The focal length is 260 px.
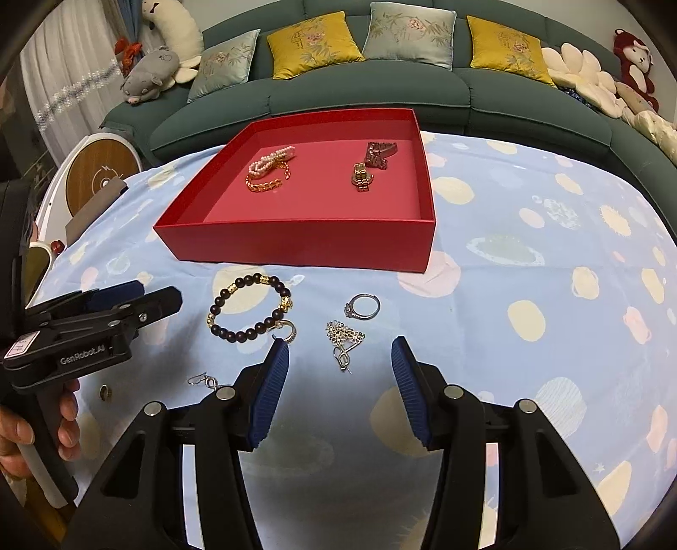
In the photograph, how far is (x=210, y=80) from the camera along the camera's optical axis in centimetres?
95.6

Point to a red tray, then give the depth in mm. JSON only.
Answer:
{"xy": [296, 246], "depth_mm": 186}

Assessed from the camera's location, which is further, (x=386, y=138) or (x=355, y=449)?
(x=386, y=138)

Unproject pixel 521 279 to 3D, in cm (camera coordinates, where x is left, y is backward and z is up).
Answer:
(-14.3, -16.8, -0.4)

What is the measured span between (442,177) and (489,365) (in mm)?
206

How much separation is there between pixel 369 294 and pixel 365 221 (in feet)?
0.174

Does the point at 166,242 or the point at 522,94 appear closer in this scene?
the point at 166,242

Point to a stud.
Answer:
[105,391]

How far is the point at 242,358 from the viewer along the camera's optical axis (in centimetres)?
16.5

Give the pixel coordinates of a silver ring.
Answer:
[361, 307]

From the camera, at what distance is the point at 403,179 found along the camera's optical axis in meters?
0.262

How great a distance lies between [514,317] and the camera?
151 millimetres

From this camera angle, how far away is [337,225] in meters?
0.163

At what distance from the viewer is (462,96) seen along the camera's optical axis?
63.5 centimetres

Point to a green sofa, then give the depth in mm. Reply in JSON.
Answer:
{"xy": [359, 89], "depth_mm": 697}

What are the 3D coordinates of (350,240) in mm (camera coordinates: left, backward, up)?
(-8, -171, 23)

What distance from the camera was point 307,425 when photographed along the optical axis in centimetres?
13.3

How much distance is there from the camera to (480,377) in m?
0.133

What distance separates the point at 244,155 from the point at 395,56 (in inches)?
40.30

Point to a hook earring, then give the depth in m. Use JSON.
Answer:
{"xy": [202, 378], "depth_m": 0.158}

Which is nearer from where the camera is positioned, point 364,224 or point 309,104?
point 364,224

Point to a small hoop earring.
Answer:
(285, 330)

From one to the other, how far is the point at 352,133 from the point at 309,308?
269 mm
